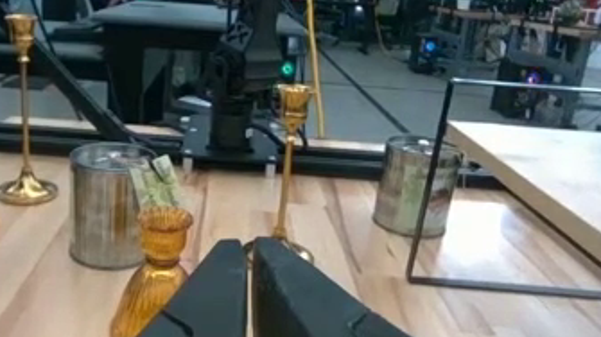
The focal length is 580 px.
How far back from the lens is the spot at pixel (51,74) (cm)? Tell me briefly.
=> 69.6 centimeters or so.
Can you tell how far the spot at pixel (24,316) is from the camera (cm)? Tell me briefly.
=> 39.6 centimeters from the camera.
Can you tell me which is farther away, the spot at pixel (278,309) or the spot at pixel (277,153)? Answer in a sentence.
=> The more distant is the spot at pixel (277,153).
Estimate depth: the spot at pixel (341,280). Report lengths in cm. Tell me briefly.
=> Somewhere near 52.3 centimeters.
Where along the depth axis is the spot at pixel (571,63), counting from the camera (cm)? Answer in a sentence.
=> It's roughly 520.6 centimeters from the lens.
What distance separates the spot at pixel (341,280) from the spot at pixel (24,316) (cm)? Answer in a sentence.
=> I'd say 26.6 centimeters.
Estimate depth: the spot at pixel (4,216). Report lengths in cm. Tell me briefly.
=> Roughly 54.5 centimeters from the viewpoint.
